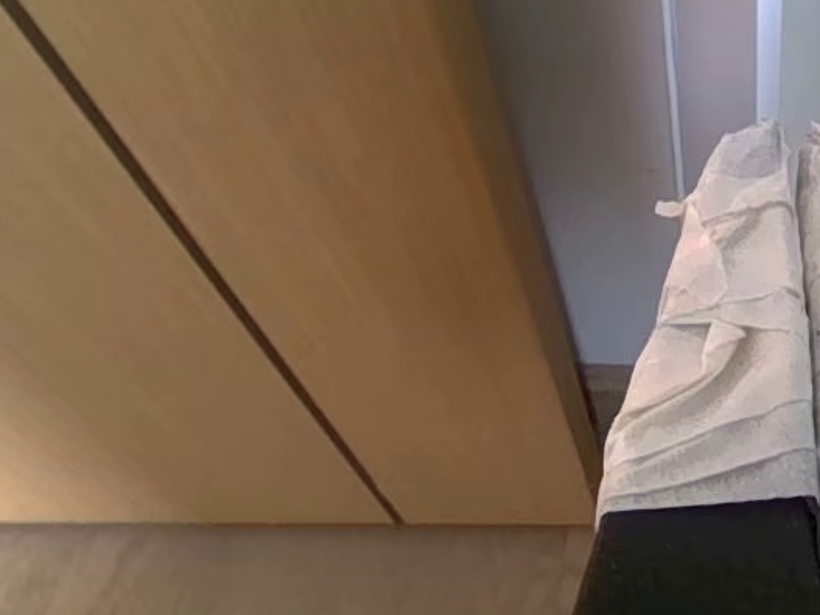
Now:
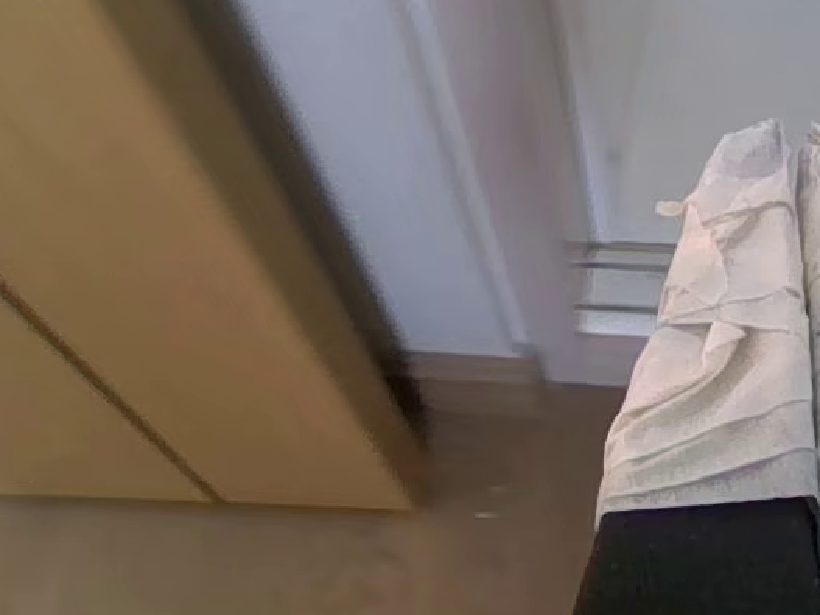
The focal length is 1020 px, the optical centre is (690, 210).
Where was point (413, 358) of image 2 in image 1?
[592, 371]
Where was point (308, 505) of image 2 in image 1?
[491, 523]
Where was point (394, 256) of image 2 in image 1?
[592, 268]
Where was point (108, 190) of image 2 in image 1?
[391, 212]
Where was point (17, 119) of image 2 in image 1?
[322, 142]
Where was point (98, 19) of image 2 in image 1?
[444, 37]
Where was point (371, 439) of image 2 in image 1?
[576, 454]
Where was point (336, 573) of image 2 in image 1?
[524, 591]
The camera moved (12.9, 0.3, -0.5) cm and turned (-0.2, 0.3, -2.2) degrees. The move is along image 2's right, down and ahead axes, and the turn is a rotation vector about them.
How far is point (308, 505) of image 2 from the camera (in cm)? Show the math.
Match in image 1: (491, 523)
Lens distortion: small
Corrected for the turn = (491, 523) rotated by (0.2, -0.3, 2.2) degrees = (474, 511)
Disparity in x = 474 − 308 = 166 px
Pixels from centre = 474 − 690 = -216 px
Depth = (focal length × move right − pixels from centre × move ahead) ÷ disparity = (1020 × 12.9 − (-216) × (-0.5)) ÷ 166 = (13158 − 108) ÷ 166 = 13050 ÷ 166 = 78.6 cm
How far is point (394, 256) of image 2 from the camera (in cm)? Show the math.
Match in image 1: (592, 268)
Lens distortion: small
Corrected for the turn = (592, 268) rotated by (0.2, -0.3, 2.2) degrees = (585, 261)
Disparity in x = 585 − 394 = 191 px
Pixels from centre = 585 − 690 = -105 px
Depth = (focal length × move right − pixels from centre × move ahead) ÷ disparity = (1020 × 12.9 − (-105) × (-0.5)) ÷ 191 = (13158 − 52.5) ÷ 191 = 13105.5 ÷ 191 = 68.6 cm
